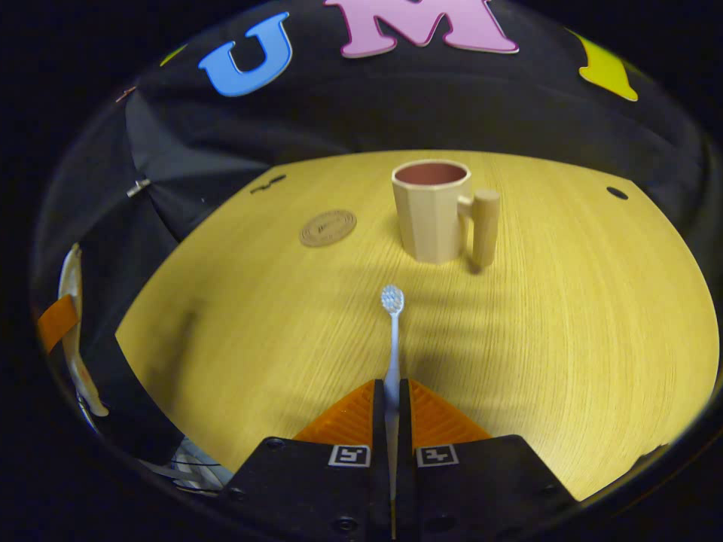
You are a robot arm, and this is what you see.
[request] Okay, how far behind the cup at <431, 211> does point <331, 141> sit (cm)?
[reply] 38.4 centimeters.
[request] How far from the camera would you say the round brown coaster at <327, 227> is (cm)?
[reply] 35.7 centimeters.
[request] Camera-wise, point <403, 318> or point <358, 200>, which is closer?
[reply] Point <403, 318>.
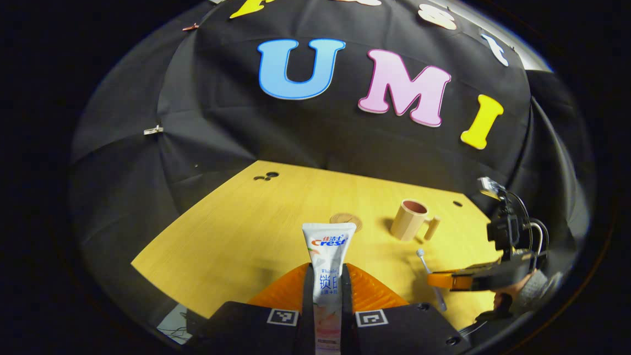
[request] Okay, how far behind the toothpaste at <327, 261> does point <185, 227> sit (cm)?
[reply] 24.8 centimeters.
[request] How far from the camera would you say the desktop at <242, 244> is (cm)?
[reply] 36.3 centimeters.
[request] Camera-wise, point <234, 164> or point <414, 196>, which is closer?
[reply] Point <414, 196>.
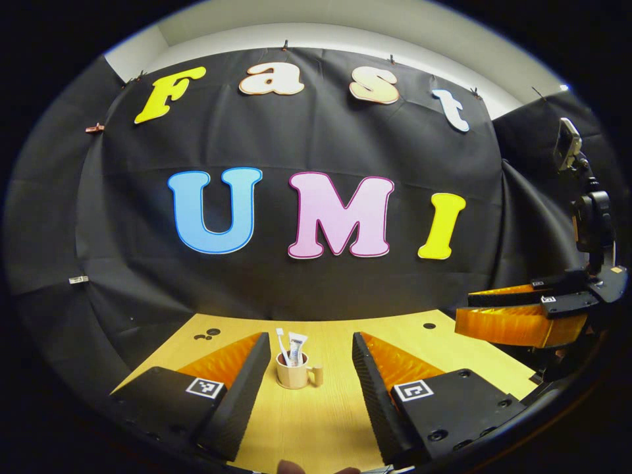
[request] Okay, how far behind the cup at <291, 377> does point <356, 130> sit (cm)?
[reply] 24.7 centimeters.
[request] How far from the camera would you say point <345, 119> is (cm)?
[reply] 63.5 centimeters.
[request] Camera-wise, point <415, 346> or point <444, 382>, which is closer?
[reply] Point <444, 382>.
